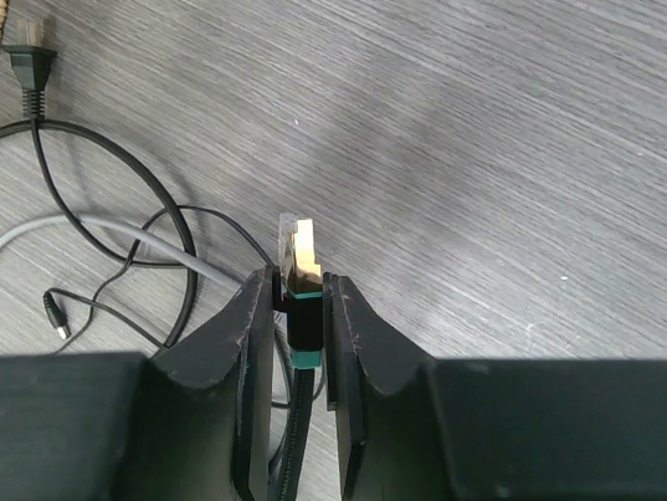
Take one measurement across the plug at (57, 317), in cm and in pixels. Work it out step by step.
True size ≈ 3.2 cm
Opposite edges: (43, 296), (69, 335)
Apparent size = √((69 − 43)² + (335 − 296)²) = 47 px
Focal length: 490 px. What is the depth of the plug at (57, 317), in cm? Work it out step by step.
Depth = focal length × true size ÷ apparent size = 490 × 3.2 ÷ 47 = 33.4 cm
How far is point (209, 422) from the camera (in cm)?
4.9
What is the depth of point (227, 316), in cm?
10.6
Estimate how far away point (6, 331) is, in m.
0.359
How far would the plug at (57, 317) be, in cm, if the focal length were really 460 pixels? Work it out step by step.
Depth = focal length × true size ÷ apparent size = 460 × 3.2 ÷ 47 = 31.3 cm
